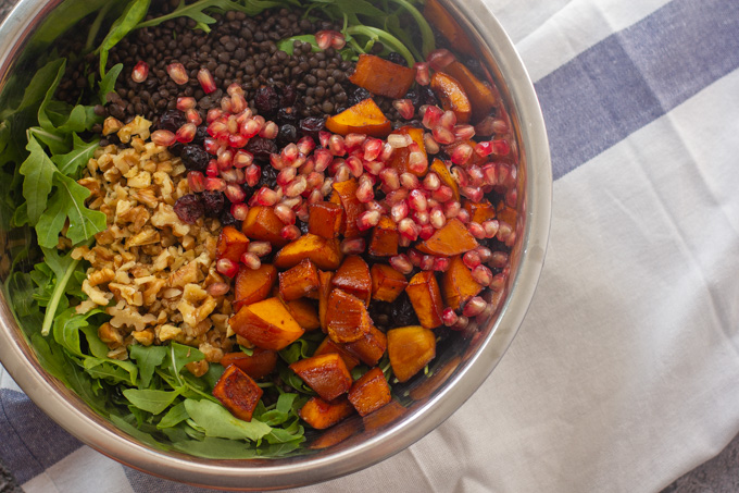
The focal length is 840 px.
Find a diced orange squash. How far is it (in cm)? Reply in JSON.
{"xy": [266, 324], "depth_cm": 36.6}
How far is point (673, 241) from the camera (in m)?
0.449
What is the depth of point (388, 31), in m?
0.406
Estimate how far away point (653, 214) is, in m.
0.448
